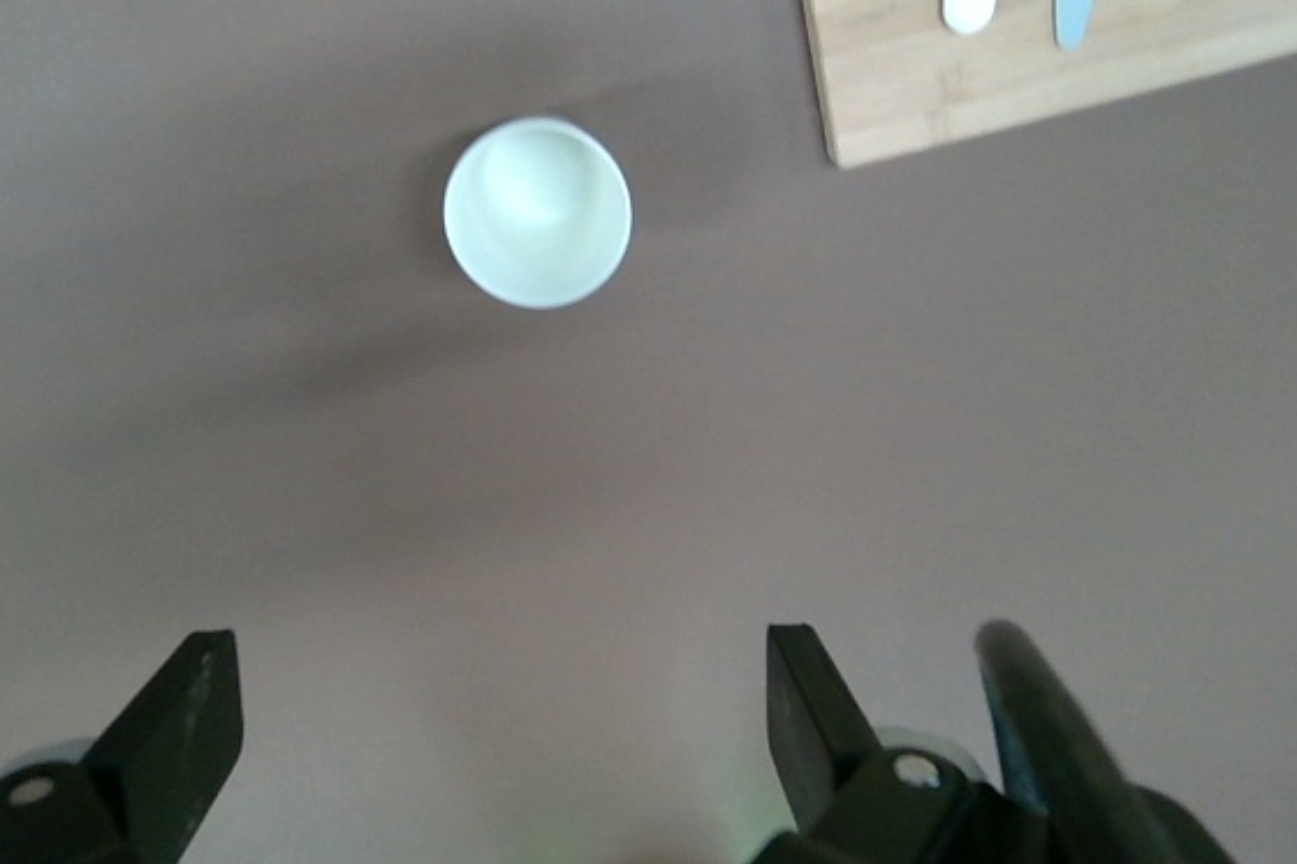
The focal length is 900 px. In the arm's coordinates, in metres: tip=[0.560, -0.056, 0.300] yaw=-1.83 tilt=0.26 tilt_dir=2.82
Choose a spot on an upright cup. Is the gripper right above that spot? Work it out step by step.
Upright cup: pixel (538, 211)
Where the gripper would land: (541, 214)
Gap right in the image ≈ -0.002 m
Gap up in the image ≈ 0.000 m
Image right, in the arm's axes = (cos(yaw), sin(yaw)) = (cos(-1.83), sin(-1.83)) = (-0.256, -0.967)
Image up, in the arm's axes = (-sin(yaw), cos(yaw)) = (0.967, -0.256)
Move = gap right * image right + gap up * image up = -0.002 * (-0.256, -0.967) + 0.000 * (0.967, -0.256) = (0.001, 0.002) m
Target = tip + move = (0.560, -0.056) + (0.001, 0.002) = (0.561, -0.054) m
Length of the move = sqrt(0.001^2 + 0.002^2) = 0.002 m
Lined up (within 0.02 m)? 0.002 < 0.02, so yes
